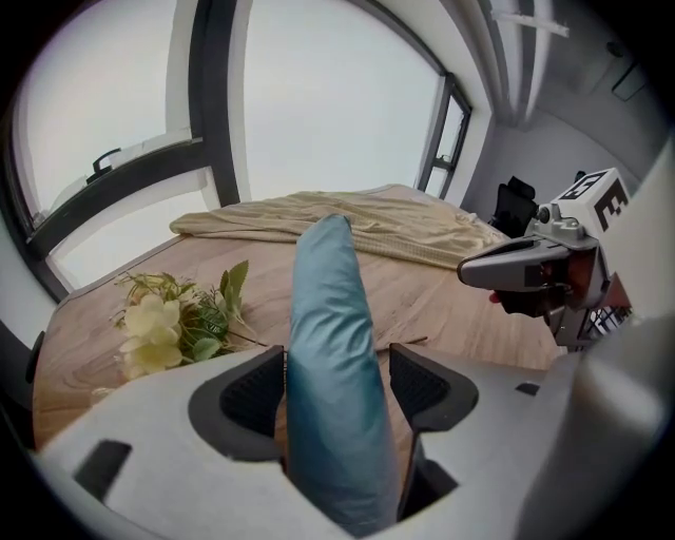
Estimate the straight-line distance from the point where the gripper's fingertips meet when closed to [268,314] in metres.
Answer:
0.095

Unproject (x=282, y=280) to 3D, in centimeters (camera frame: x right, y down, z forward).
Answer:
(-7.0, 1.5, 19.8)

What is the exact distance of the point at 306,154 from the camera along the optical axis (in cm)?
66.5

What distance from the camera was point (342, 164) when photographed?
82.2 centimetres

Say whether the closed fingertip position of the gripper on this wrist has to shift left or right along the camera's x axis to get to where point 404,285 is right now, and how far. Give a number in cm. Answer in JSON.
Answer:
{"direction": "right", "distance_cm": 8.6}

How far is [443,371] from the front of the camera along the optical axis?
0.047m

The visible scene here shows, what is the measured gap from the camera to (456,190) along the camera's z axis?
1860 millimetres

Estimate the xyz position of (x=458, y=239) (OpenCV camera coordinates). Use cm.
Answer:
(27.3, -6.5, 30.4)

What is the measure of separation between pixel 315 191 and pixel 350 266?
40.3cm

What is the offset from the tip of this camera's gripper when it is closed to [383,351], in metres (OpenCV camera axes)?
(0.037, 0.027, 0.030)

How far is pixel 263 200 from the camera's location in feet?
1.159

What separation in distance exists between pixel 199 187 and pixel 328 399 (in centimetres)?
73.2

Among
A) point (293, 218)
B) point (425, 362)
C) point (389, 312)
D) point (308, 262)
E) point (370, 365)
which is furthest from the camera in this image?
point (293, 218)

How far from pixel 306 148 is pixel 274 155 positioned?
16.1cm

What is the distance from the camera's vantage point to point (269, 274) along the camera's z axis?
7.97 inches

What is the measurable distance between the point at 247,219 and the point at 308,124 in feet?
2.084

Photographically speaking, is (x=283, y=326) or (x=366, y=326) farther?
(x=283, y=326)

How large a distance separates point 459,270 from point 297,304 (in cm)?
15.6

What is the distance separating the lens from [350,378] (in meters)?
0.066

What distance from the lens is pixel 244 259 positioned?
219mm

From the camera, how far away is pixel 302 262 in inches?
5.32

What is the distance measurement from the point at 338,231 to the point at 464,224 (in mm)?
471

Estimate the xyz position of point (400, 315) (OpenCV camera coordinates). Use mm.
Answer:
(73, 55, 172)

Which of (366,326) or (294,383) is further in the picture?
(366,326)

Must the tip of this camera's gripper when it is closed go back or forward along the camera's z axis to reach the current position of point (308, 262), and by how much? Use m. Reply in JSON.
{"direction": "forward", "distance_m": 0.021}

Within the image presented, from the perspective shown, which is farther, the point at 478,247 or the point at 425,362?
the point at 478,247

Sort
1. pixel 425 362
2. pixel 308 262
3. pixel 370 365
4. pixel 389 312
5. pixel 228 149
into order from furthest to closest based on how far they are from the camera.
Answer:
1. pixel 228 149
2. pixel 389 312
3. pixel 308 262
4. pixel 370 365
5. pixel 425 362
